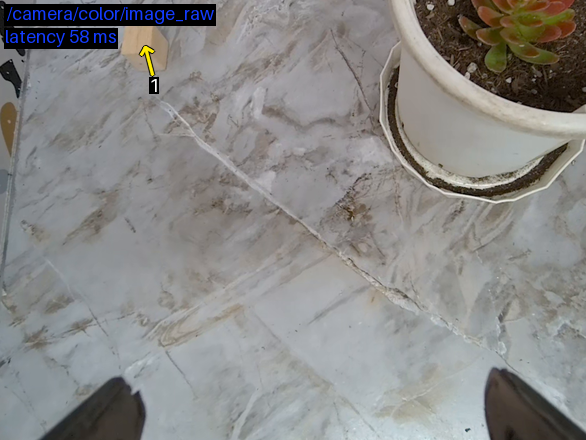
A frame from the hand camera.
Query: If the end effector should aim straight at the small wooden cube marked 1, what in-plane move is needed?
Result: left: 15.5 cm and up: 5.0 cm
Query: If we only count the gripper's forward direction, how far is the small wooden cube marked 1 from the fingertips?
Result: 29.0 cm
